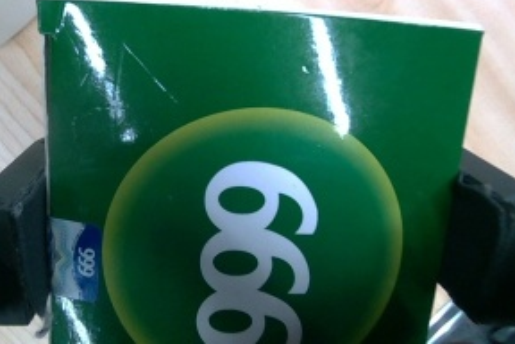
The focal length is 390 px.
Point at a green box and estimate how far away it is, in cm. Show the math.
Position in the image: (256, 126)
Edges: (48, 166), (450, 181)
Apparent size = √((450 − 48)² + (181 − 166)²) = 402 px
Physical size ≈ 7.6 cm
Distance = focal length × physical size / apparent size = 390 × 7.6 / 402 = 7.4 cm
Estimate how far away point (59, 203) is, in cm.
7.3
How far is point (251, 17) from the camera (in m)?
0.067
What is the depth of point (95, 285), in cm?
7.6
